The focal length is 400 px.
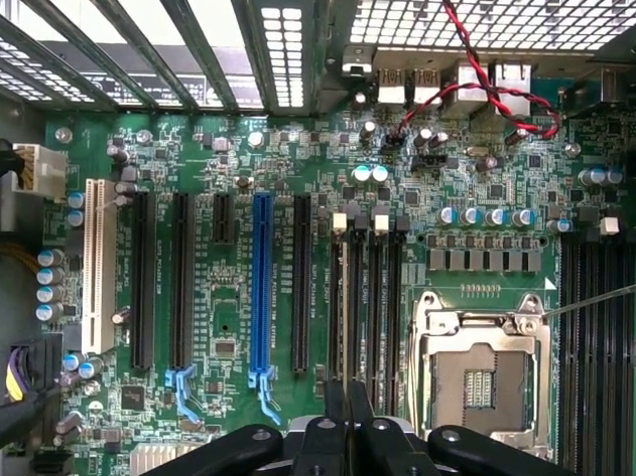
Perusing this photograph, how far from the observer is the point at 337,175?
21.1 centimetres

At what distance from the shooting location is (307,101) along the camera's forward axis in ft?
0.628

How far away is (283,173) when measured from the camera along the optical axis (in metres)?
0.210

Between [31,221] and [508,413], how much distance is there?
0.268 meters

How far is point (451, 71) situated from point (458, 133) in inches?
1.29

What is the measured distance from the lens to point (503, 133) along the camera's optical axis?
0.214 meters

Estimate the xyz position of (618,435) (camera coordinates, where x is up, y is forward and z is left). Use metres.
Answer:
(-0.105, 0.209, -0.160)

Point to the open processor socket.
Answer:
[483,375]

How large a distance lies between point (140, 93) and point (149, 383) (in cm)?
14.7

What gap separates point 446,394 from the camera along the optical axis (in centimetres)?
20.7

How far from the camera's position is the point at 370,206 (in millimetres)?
211

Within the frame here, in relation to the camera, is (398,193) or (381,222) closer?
(381,222)

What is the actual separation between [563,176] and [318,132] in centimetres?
13.6

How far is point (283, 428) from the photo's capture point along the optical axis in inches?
8.12

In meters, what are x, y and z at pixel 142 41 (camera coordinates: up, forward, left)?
(0.069, 0.139, 0.062)

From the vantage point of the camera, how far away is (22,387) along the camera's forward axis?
6.53 inches
